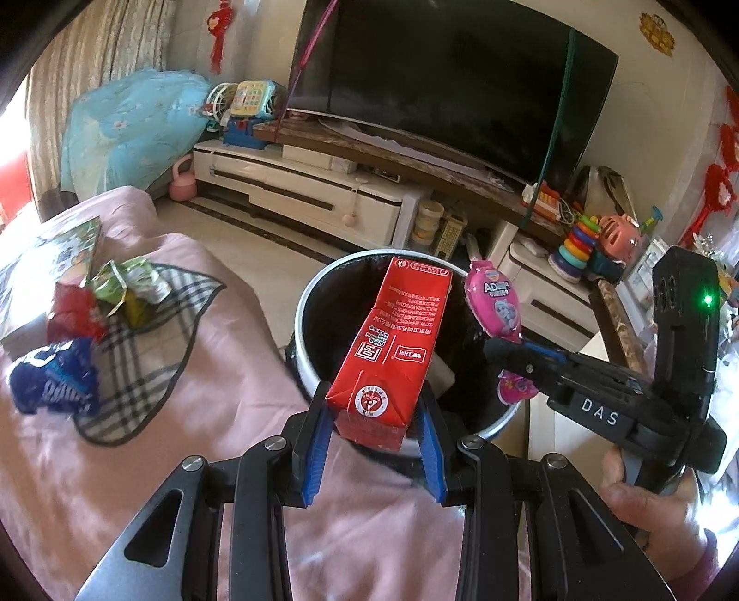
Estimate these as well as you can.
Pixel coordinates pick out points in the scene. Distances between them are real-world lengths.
What distance separates the spot at pixel (593, 391) from the spot at pixel (258, 200)? Roughly is fine.
Approximately 1.30 m

I'm trying to figure out if the spot at pixel (343, 160) or the spot at pixel (291, 248) is closer to the camera. Which?
The spot at pixel (343, 160)

Locate a red milk carton and estimate the distance from the camera (m). It may not be in the frame, in which case answer "unknown".
(397, 342), 0.12 m

Guess how far the round black trash bin at (311, 296) is from the lens. Roughly is fine. It may not be in the frame, in which case answer "unknown".
Approximately 0.22 m

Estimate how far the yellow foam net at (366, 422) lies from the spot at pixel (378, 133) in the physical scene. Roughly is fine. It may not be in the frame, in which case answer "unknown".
unknown

What is the depth value of the TV cabinet at (300, 185)? Roughly is fine. It may not be in the frame, in which case answer "unknown".
Approximately 0.98 m

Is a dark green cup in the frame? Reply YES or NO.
NO

Where in the image do you see the large TV, and how far from the camera (in m)? It may not be in the frame, in which case answer "unknown".
(453, 88), 0.74 m

